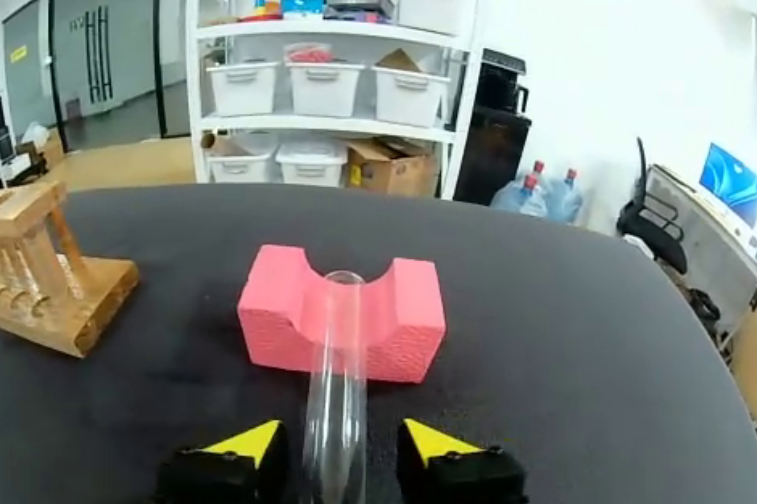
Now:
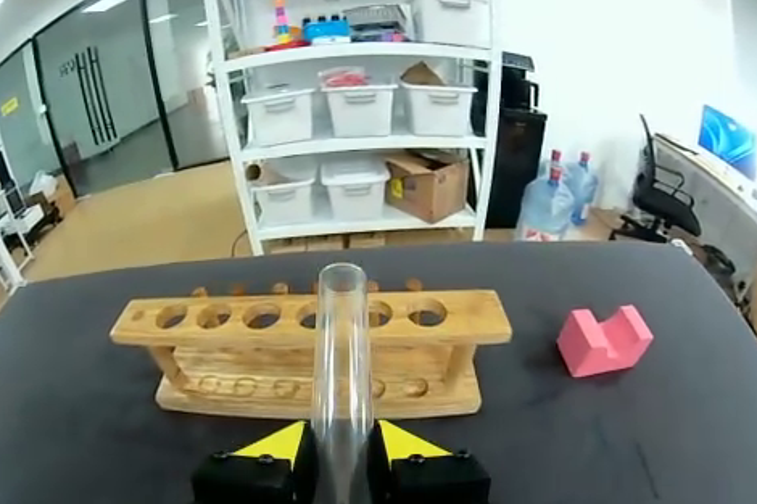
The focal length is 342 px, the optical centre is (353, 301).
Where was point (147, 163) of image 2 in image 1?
[139, 127]
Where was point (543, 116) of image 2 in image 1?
[527, 121]
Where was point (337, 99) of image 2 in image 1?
[299, 74]
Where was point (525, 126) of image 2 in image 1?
[506, 129]
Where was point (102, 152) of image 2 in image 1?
[100, 112]
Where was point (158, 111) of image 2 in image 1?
[154, 77]
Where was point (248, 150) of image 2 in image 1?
[208, 119]
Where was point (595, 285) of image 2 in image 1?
[427, 247]
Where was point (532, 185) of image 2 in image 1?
[503, 191]
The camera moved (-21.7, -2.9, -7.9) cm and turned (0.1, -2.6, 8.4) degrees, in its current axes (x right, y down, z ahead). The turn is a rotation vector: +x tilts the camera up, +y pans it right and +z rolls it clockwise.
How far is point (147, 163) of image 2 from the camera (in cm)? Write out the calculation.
Same point in image 1: (139, 127)
Lens distortion: too large to triangulate
Depth by eye ~ 288.0 cm
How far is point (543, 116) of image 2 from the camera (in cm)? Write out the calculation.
Same point in image 1: (527, 121)
Lens distortion: too large to triangulate
Depth by eye ~ 135.0 cm
